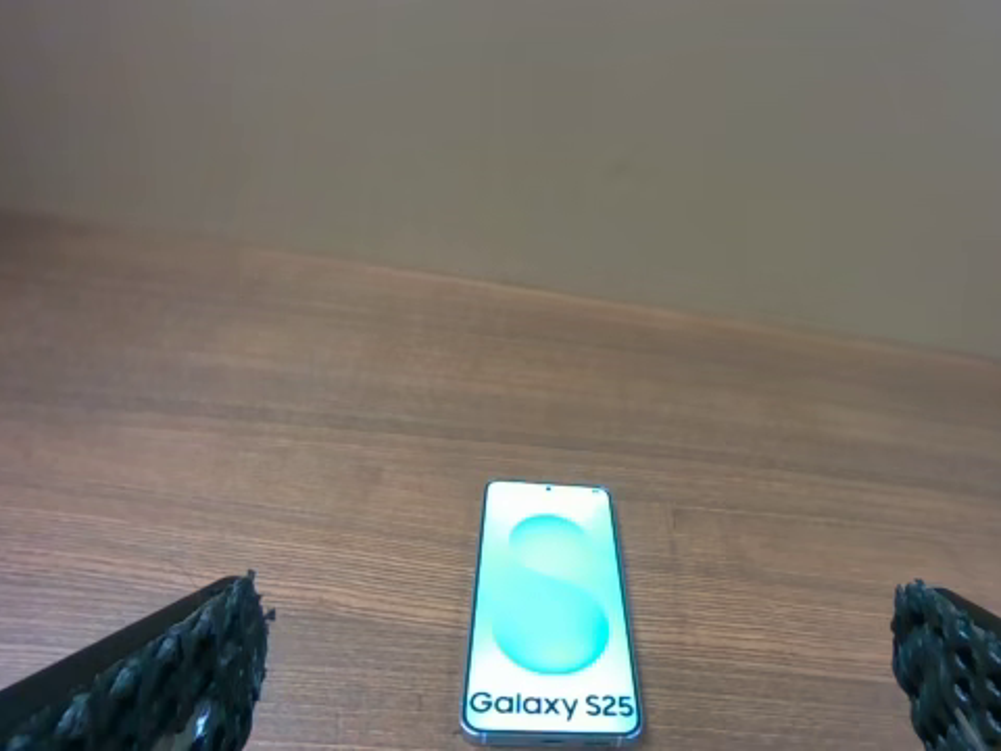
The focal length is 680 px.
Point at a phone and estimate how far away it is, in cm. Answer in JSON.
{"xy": [553, 674], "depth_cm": 27.3}
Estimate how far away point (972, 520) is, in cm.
42.4
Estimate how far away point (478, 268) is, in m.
0.619
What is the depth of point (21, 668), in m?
0.247
